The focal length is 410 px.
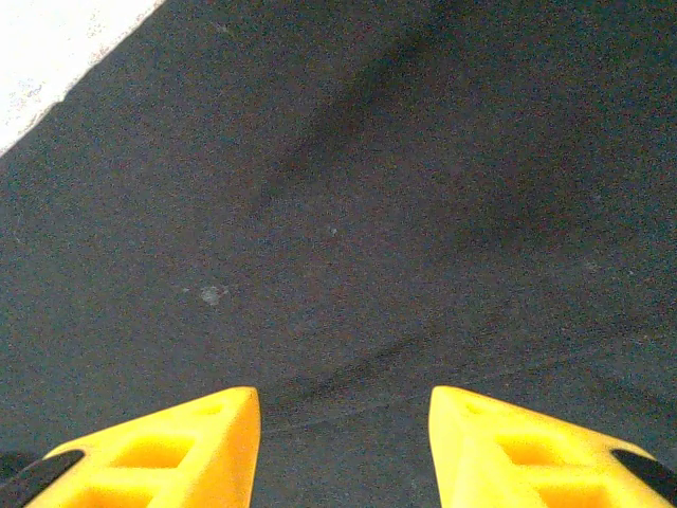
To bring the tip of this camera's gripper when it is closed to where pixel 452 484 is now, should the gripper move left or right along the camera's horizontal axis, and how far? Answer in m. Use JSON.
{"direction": "right", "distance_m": 0.020}

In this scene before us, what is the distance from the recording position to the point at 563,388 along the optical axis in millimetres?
135

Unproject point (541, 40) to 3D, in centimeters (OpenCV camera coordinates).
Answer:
(5.0, -5.3, 10.3)

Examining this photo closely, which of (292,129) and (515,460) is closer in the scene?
(515,460)

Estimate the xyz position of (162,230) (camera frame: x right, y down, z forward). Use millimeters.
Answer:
(-70, -8, 160)

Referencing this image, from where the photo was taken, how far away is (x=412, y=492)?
0.171 metres

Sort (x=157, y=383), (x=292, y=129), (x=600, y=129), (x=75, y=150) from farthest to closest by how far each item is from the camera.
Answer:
(x=157, y=383) → (x=75, y=150) → (x=292, y=129) → (x=600, y=129)

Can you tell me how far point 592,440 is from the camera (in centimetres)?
6.6

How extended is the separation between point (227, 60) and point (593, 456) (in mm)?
134

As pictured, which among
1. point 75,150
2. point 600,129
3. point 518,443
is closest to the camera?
point 518,443

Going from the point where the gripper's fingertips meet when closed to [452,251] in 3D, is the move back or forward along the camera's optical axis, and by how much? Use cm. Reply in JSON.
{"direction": "forward", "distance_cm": 3.6}

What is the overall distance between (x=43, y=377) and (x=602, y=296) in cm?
26.3

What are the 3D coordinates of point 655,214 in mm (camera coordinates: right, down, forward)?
(83, -10, 109)

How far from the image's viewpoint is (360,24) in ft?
0.372

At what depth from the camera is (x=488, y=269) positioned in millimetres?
128

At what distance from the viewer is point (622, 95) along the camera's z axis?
0.102 m

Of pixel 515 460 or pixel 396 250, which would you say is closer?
pixel 515 460

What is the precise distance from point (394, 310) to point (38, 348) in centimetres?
19.1

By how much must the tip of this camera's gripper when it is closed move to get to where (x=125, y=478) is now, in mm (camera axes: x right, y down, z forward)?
(-31, -3, -36)

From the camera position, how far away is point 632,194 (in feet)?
0.358

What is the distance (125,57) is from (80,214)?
6.9 centimetres

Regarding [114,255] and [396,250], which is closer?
[396,250]

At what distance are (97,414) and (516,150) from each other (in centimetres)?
23.6

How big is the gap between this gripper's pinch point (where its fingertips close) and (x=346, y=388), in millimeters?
71

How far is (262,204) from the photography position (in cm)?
14.3

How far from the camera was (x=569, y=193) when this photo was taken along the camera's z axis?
0.114 metres

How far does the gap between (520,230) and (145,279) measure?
0.477 ft
